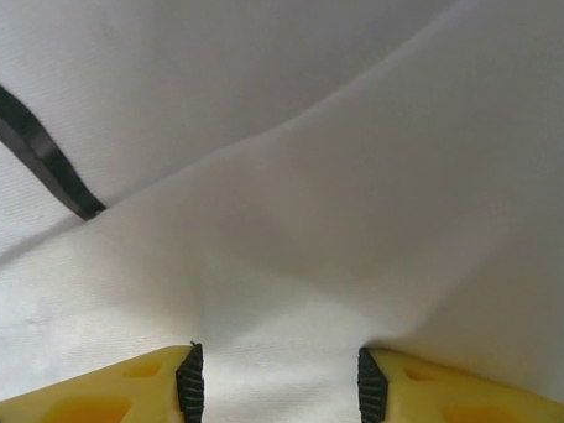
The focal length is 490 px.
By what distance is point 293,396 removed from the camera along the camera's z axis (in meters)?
0.104

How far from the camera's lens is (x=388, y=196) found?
0.072 meters

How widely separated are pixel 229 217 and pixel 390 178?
0.028 m

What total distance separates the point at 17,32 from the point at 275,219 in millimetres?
50

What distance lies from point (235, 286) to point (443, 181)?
43 millimetres

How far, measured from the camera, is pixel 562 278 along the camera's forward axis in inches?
2.81

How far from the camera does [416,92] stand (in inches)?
2.44

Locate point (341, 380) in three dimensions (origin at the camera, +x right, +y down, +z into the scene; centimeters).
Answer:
(1.2, 3.3, 9.7)

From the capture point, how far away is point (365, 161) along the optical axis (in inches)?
2.77

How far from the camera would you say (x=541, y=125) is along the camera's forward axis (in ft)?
0.197

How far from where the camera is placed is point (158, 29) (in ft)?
0.219

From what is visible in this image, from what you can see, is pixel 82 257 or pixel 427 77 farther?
pixel 82 257

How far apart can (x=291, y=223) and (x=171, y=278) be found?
30 millimetres

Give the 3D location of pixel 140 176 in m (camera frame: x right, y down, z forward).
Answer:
(-0.024, -0.006, 0.082)

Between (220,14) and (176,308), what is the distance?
60 mm

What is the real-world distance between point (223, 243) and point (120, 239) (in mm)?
22

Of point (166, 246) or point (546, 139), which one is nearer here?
point (546, 139)

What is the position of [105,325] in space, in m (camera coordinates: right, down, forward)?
(-0.040, 0.026, 0.109)

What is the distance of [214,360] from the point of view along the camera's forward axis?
104 mm

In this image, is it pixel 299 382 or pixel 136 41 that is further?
pixel 299 382

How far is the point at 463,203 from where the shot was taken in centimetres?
6.9
